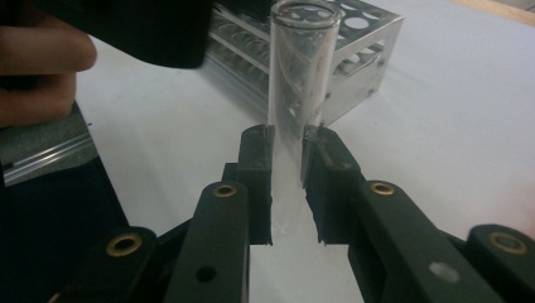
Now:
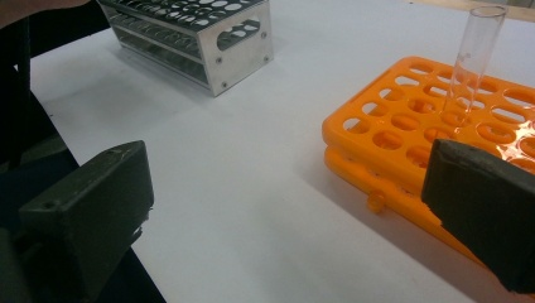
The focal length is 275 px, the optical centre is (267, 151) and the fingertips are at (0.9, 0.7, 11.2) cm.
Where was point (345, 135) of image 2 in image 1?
out of view
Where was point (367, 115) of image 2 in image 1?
out of view
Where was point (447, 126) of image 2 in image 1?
out of view
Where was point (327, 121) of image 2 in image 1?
out of view
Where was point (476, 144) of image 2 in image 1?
out of view
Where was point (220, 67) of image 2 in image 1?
[326, 103]
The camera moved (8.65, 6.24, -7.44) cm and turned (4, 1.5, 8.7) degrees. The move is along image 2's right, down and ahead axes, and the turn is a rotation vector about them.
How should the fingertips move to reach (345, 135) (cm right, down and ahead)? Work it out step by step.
Match in image 1: out of view, so can't triangulate
Estimated depth ≈ 17.9 cm
Right of the camera = (x - centre x) · depth / focal length = (345 - 267) · 17.9 / 275 = 5.1 cm
Down from the camera = (y - centre y) · depth / focal length = (135 - 151) · 17.9 / 275 = -1.0 cm
Offset = (right, down, depth) - fingertips = (5.1, -1.0, 17.9) - (0.9, 0.7, 11.2) = (4.2, -1.7, 6.7) cm
Between the fingers? no
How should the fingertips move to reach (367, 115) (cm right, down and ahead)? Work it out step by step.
Match in image 1: out of view, so can't triangulate
Estimated depth ≈ 19.0 cm
Right of the camera = (x - centre x) · depth / focal length = (367 - 267) · 19.0 / 275 = 6.9 cm
Down from the camera = (y - centre y) · depth / focal length = (115 - 151) · 19.0 / 275 = -2.5 cm
Offset = (right, down, depth) - fingertips = (6.9, -2.5, 19.0) - (0.9, 0.7, 11.2) = (6.0, -3.2, 7.8) cm
Between the fingers? no
